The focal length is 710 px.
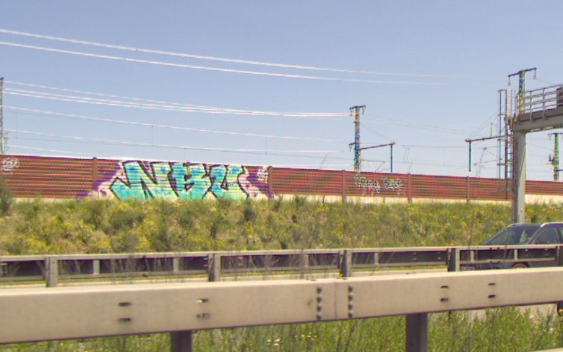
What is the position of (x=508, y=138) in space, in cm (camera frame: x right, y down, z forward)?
(1076, -170, 3360)

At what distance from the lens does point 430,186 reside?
46.8 meters

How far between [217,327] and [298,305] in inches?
15.0

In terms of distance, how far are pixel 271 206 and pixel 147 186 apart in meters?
6.68

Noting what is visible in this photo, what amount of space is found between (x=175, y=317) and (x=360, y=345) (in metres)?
2.54

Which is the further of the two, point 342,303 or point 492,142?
point 492,142

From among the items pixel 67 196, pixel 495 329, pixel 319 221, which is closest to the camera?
pixel 495 329

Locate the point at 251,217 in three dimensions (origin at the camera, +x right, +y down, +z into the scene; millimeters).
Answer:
(-1529, 2070, 36801)

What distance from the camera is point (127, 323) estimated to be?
281cm

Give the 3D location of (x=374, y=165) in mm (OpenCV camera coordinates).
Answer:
(5871, -573, 44640)

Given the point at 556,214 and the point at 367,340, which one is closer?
the point at 367,340

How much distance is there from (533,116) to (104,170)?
837 inches

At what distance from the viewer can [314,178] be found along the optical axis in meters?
42.6

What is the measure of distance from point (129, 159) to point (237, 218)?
6.44 m

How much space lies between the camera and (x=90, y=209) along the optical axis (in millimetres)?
33353

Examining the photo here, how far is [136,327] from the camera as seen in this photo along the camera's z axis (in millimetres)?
2825

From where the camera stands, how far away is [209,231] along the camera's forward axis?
3495 cm

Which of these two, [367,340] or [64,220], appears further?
[64,220]

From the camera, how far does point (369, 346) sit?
505cm

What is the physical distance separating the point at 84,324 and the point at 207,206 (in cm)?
3479

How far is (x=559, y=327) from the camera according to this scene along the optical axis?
4.34 meters

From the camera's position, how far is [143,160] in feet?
124

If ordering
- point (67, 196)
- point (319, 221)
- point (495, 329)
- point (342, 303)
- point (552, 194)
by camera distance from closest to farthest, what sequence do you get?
point (342, 303) → point (495, 329) → point (67, 196) → point (319, 221) → point (552, 194)
